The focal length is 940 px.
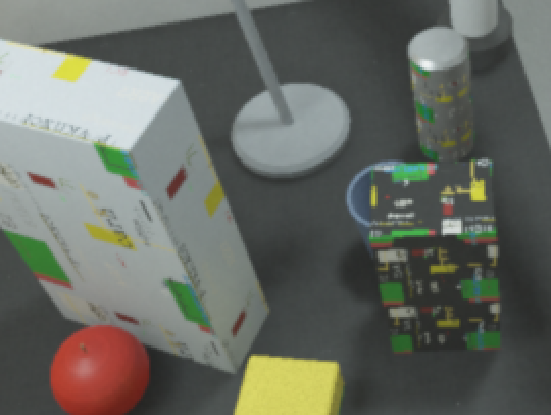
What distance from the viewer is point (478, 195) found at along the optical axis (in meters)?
0.659

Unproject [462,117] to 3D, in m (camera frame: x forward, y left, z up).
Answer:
(0.844, -0.170, 0.082)

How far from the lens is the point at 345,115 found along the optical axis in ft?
3.065

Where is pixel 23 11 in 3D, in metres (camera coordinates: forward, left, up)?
(1.085, 0.279, 0.220)

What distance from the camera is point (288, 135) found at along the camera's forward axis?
0.930 meters

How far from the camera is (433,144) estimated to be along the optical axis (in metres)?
0.873

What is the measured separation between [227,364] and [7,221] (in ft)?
0.677

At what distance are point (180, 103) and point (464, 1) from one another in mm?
401

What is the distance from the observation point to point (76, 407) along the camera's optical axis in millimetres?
765

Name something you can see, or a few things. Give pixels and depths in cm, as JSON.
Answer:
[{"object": "can", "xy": [443, 93], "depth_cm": 81.2}, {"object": "box", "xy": [437, 254], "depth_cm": 66.5}]

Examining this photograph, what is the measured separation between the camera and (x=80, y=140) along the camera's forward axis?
0.597 metres

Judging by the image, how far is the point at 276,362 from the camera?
2.488 ft

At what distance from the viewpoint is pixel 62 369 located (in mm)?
767
